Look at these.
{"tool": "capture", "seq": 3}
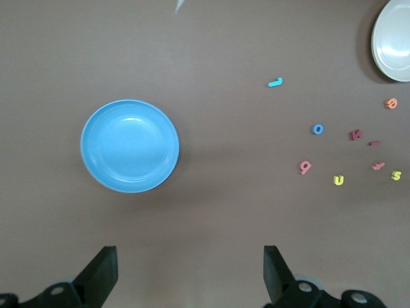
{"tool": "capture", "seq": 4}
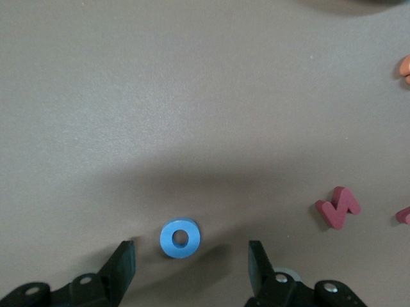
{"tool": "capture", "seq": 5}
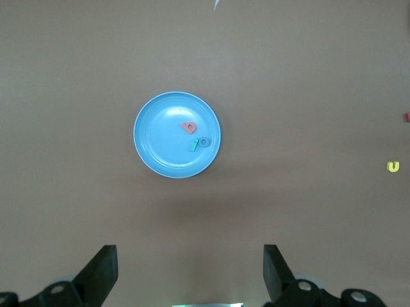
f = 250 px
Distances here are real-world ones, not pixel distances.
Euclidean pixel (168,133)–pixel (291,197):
33.7 centimetres.
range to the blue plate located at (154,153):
58.7 centimetres.
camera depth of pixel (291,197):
61.0 centimetres.
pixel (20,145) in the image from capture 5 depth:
59.3 centimetres.
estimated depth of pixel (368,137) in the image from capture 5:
58.0 centimetres.
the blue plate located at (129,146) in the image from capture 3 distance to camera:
53.3 centimetres.
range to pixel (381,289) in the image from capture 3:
75.4 centimetres.
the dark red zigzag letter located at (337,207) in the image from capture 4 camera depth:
17.0 centimetres.
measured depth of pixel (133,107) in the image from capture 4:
15.6 centimetres.
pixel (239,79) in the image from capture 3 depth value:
54.6 centimetres.
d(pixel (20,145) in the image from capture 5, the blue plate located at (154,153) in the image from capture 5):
32.5 centimetres.
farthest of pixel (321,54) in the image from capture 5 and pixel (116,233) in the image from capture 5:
Pixel (116,233) in the image from capture 5.
